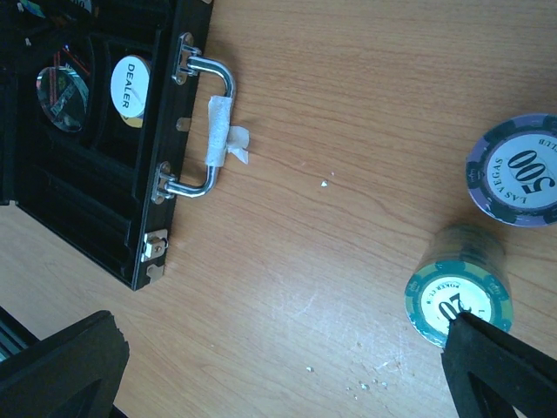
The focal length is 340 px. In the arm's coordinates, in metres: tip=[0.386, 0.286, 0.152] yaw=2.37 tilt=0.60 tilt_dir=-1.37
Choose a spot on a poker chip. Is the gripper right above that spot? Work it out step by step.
Poker chip: at (511, 165)
Spot straight below the gripper: (392, 238)
Gap right in the picture ≈ 0.054 m
Gap up in the picture ≈ 0.046 m
Picture right, in the arm's axes = (cos(yaw), sin(yaw)) = (cos(2.37), sin(2.37)) = (-0.717, 0.697)
Picture up, in the arm's axes = (-sin(yaw), cos(yaw)) = (-0.697, -0.717)
Move = gap right · picture right + gap up · picture up = 0.054 · (-0.717, 0.697) + 0.046 · (-0.697, -0.717) = (-0.071, 0.005) m
Target = tip + move = (0.386, 0.286) + (-0.071, 0.005) = (0.315, 0.291) m
Length of the move = √((-0.071)² + 0.005²) = 0.071 m
Lined up (within 0.02 m)? 0.071 ≥ 0.02, so no
